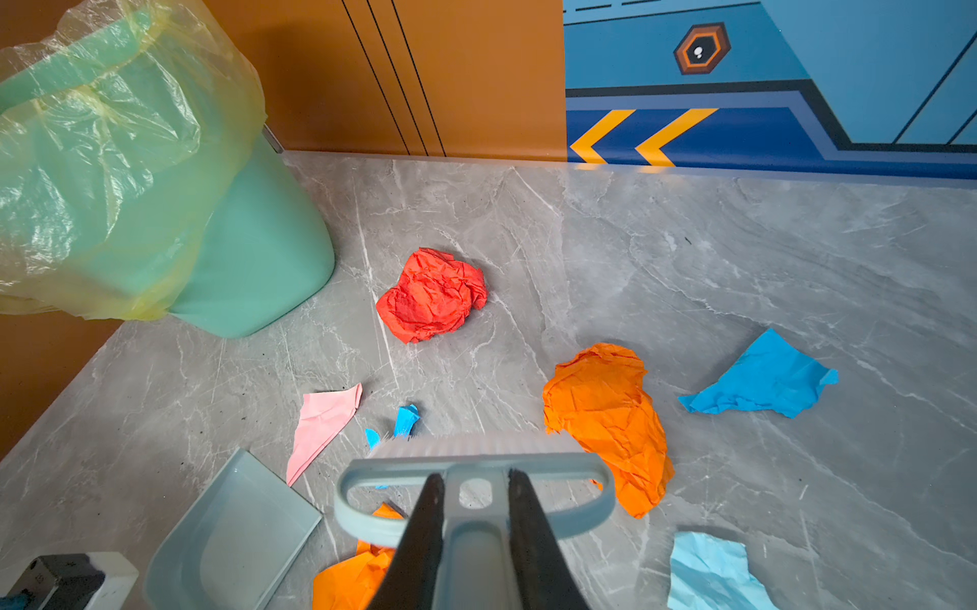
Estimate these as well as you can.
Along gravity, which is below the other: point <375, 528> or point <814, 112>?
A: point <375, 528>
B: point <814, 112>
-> B
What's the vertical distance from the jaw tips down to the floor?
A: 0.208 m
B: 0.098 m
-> A
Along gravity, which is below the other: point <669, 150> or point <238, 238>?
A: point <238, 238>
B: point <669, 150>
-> B
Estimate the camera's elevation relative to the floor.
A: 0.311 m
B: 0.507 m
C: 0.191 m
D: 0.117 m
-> A
